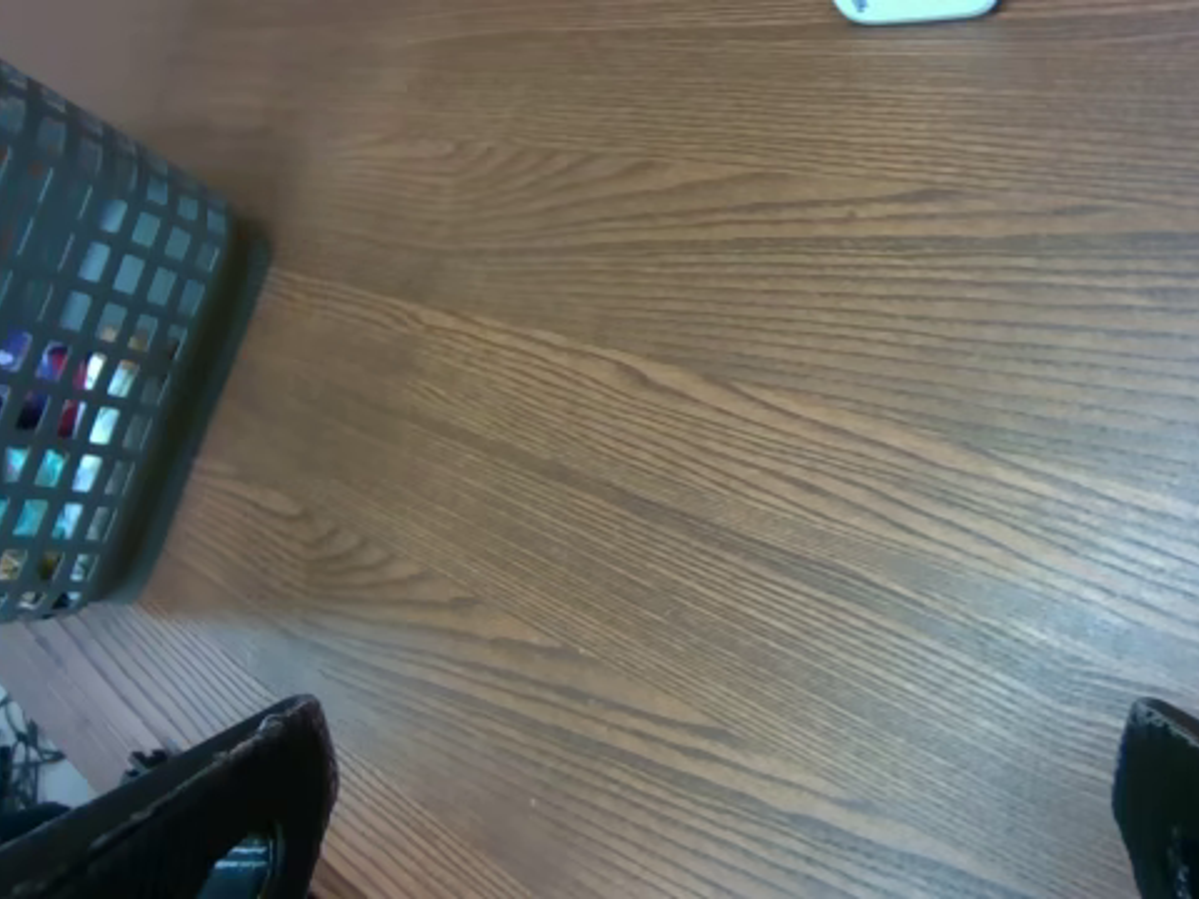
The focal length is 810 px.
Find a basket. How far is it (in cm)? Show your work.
Position in the image: (96, 263)
Opposite edges: (96, 118), (96, 600)
Apparent size = 600 − 118 = 482 px
Physical size ≈ 35.0 cm
Distance from the camera = focal length × physical size ÷ apparent size = 810 × 35.0 ÷ 482 = 58.8 cm
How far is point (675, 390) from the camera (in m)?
0.446
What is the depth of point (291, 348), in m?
0.624
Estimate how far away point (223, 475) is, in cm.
62.9
